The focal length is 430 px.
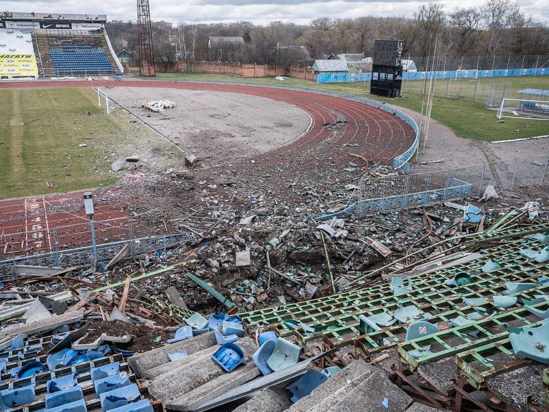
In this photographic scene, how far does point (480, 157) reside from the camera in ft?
77.2

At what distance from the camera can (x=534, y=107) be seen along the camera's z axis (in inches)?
1409

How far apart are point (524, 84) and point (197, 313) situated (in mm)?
58973

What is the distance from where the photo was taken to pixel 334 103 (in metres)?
40.7

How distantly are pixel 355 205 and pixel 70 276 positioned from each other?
9855mm

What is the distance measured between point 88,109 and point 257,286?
29.5 meters

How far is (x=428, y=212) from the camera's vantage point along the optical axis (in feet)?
51.5

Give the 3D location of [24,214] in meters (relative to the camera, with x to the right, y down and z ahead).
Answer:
(-9.74, 0.35, 16.16)

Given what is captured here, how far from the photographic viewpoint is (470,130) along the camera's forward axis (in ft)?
97.7

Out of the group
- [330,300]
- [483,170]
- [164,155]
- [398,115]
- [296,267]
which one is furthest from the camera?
[398,115]

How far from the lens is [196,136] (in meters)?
27.4

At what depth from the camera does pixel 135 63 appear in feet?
235

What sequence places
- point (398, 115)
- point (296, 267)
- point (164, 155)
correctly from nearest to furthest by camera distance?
point (296, 267) < point (164, 155) < point (398, 115)

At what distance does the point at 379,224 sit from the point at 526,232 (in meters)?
4.25

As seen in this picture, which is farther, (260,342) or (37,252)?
(37,252)

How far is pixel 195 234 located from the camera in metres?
14.1

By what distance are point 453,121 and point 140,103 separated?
26.2 metres

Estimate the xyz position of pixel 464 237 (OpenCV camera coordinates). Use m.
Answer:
(5.89, 0.98, 13.65)

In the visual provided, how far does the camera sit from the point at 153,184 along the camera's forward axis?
748 inches

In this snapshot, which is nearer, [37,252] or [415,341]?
[415,341]

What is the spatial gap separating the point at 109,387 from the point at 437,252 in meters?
10.1

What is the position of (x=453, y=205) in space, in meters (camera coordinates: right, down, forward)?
(6.58, -0.01, 16.19)

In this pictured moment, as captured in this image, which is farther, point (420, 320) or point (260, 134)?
point (260, 134)
